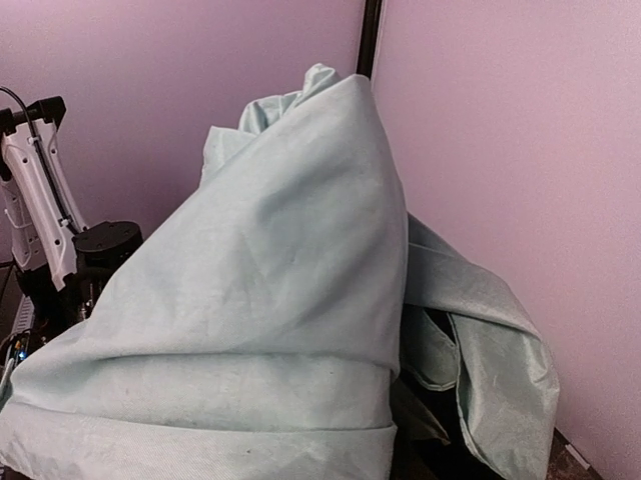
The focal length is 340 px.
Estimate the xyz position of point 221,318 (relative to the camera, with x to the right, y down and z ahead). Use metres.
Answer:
(-0.016, 0.014, 0.060)

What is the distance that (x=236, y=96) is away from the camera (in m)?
0.712

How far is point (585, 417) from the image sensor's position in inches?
15.51

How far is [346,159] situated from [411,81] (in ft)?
2.421

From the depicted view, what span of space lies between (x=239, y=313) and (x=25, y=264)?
55.6cm

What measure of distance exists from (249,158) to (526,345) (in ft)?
0.294

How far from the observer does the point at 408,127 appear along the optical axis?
728 mm

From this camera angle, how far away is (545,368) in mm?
81

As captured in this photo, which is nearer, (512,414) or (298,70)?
(512,414)

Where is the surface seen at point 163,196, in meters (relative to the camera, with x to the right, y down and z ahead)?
(-0.342, -0.103, 0.744)

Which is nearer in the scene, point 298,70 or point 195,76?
point 195,76

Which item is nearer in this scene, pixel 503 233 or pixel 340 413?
pixel 340 413

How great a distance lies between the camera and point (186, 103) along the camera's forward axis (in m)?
0.666

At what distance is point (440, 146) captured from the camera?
65.1 centimetres

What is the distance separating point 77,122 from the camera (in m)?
0.577

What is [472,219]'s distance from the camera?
1.991 feet

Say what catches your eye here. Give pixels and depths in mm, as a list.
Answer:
- fabric [271,301]: 61 mm

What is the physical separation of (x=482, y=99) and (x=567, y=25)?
0.707ft
